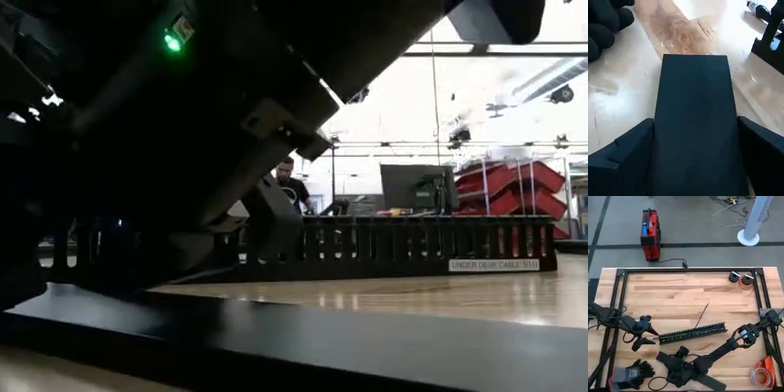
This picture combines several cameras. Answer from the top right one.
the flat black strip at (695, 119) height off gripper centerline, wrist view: 0.008 m up
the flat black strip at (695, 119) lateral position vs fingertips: 0.004 m left
